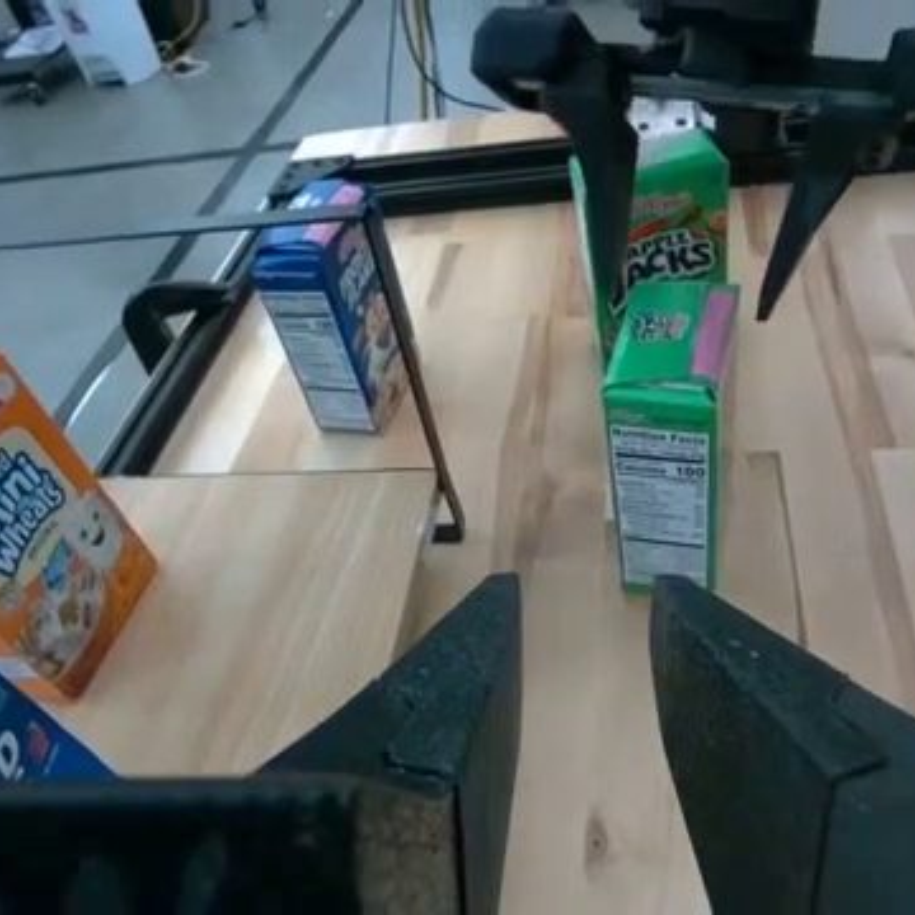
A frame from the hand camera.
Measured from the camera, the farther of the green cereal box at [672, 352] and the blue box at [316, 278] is the blue box.
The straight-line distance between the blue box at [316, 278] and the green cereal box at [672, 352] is one hundred ninety-five millimetres.
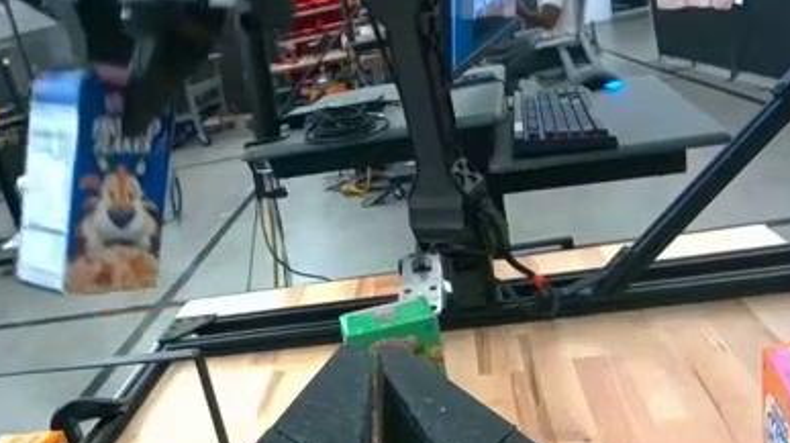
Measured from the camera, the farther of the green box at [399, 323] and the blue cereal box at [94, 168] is the green box.
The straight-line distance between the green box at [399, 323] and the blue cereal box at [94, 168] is two hundred sixty millimetres.
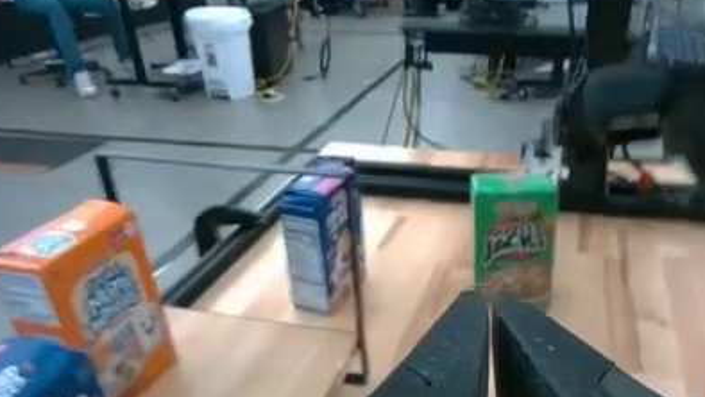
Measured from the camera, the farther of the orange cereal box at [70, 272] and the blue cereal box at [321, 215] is the blue cereal box.
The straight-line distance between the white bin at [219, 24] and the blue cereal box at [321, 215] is three thousand eight hundred ninety-seven millimetres.
